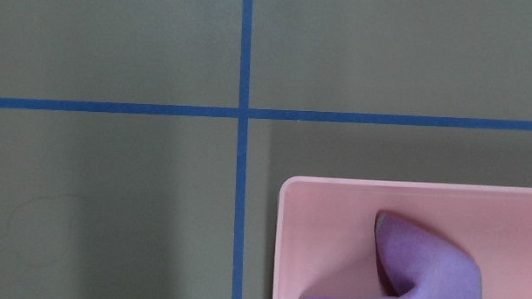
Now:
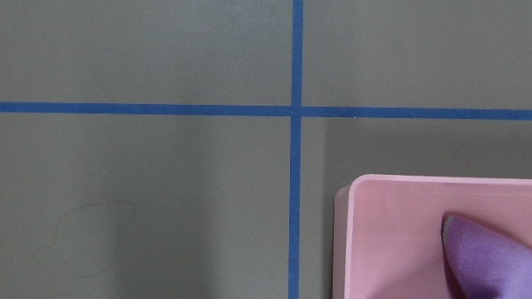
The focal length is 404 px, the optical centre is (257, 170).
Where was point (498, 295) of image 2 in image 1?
[414, 286]
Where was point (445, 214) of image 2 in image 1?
[378, 212]
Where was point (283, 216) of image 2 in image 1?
[229, 211]
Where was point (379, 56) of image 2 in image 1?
[322, 63]
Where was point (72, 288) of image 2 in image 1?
[24, 277]
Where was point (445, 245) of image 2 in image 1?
[376, 240]
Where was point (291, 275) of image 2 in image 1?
[235, 267]
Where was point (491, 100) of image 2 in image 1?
[424, 108]
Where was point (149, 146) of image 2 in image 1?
[102, 143]
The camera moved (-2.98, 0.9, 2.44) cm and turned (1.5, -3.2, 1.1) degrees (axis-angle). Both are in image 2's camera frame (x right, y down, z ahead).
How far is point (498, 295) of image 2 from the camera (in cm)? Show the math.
In image 1: (414, 286)
Lens distortion: small
Corrected for the turn = (414, 286) rotated by (-1.5, 3.2, -1.1) degrees = (444, 297)
Disparity in x = 444 - 498 = -54 px
Pixels from centre = 444 - 257 = 187 px
Depth = (focal length * move right - pixels from centre * move ahead) / disparity = (404 * (-2.98) - 187 * 2.44) / (-54) = (-1203.92 - 456.28) / (-54) = -1660.2 / (-54) = 30.7 cm
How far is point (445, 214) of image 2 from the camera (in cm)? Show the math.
In image 1: (378, 212)
Lens distortion: small
Corrected for the turn = (378, 212) rotated by (-1.5, 3.2, -1.1) degrees = (404, 221)
Disparity in x = 404 - 445 = -41 px
Pixels from centre = 404 - 257 = 147 px
Depth = (focal length * move right - pixels from centre * move ahead) / disparity = (404 * (-2.98) - 147 * 2.44) / (-41) = (-1203.92 - 358.68) / (-41) = -1562.6 / (-41) = 38.1 cm
